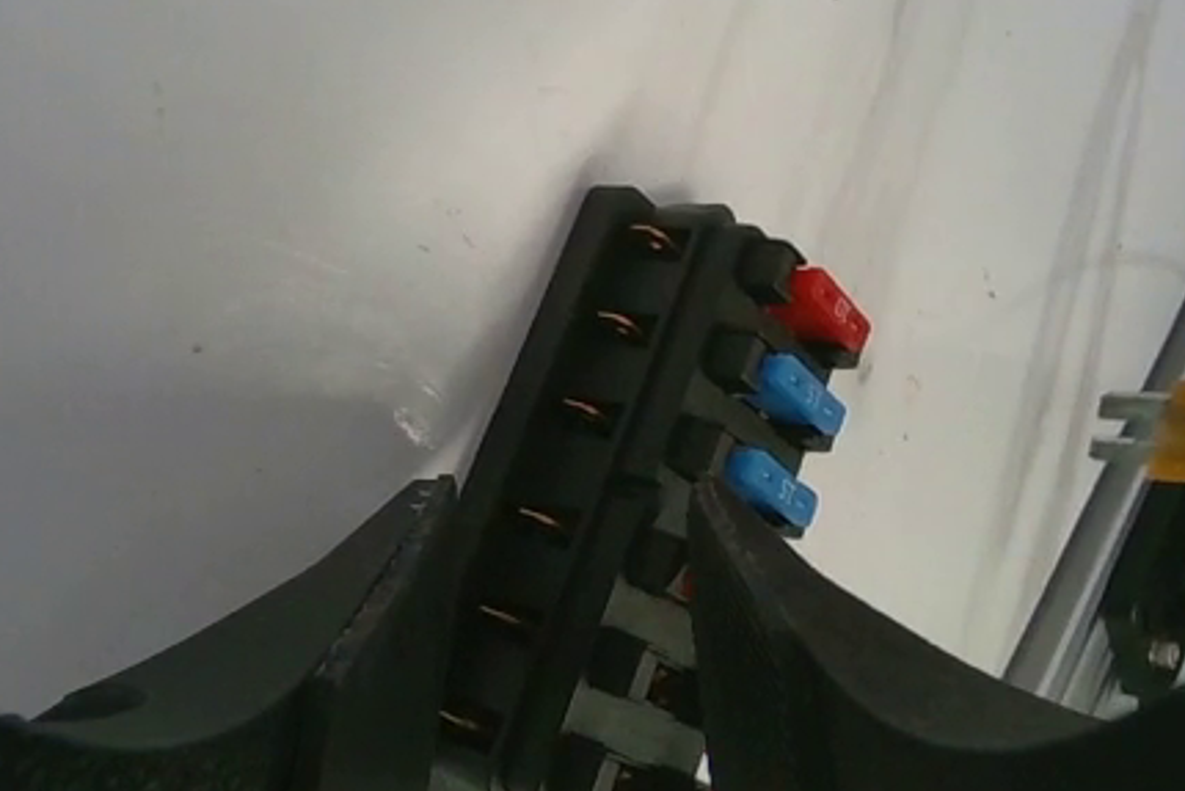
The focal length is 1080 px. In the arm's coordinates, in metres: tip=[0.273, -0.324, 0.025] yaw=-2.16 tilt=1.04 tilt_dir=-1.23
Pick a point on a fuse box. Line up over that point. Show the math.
Fuse box: at (615, 442)
Going straight down, the gripper lands at: (481, 482)
Error right in the image ~ 0.014 m
Error up in the image ~ 0.006 m
Image right, in the arm's axes = (cos(yaw), sin(yaw)) = (cos(-2.16), sin(-2.16)) = (-0.556, -0.831)
Image up, in the arm's axes = (-sin(yaw), cos(yaw)) = (0.831, -0.556)
Move = error right * image right + error up * image up = 0.014 * (-0.556, -0.831) + 0.006 * (0.831, -0.556) = (-0.003, -0.015) m
Target = tip + move = (0.273, -0.324) + (-0.003, -0.015) = (0.270, -0.339) m
Length of the move = sqrt((-0.003)**2 + (-0.015)**2) = 0.015 m
Lined up to begin with (within 0.02 m)? 0.015 < 0.02, so yes
